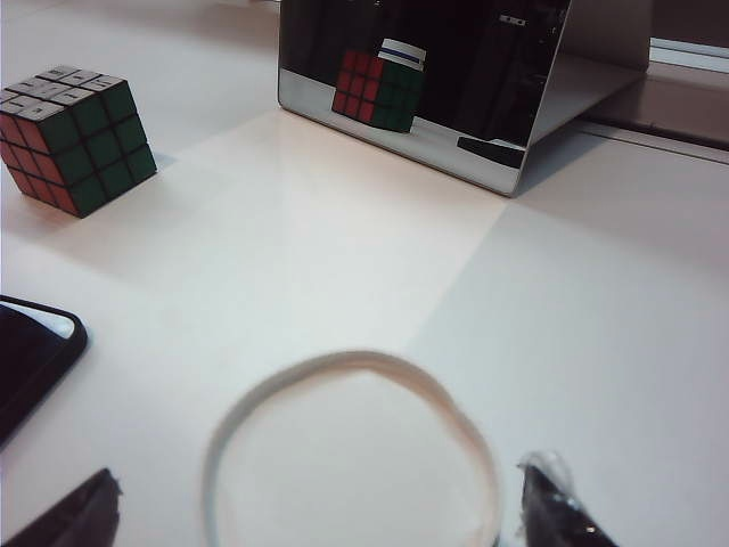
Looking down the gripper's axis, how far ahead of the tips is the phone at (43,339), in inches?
4.0 inches along the approach axis.

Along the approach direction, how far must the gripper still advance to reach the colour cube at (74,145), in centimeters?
20.0 centimeters or so.

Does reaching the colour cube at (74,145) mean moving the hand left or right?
Left.

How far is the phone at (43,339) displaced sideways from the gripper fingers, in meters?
0.127 meters left, roughly.

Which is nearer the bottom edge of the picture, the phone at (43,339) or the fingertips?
The fingertips are closer to the bottom edge than the phone at (43,339).

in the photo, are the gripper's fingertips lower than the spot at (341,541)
No.

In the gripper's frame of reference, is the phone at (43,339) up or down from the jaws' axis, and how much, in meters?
It's 0.053 meters down.

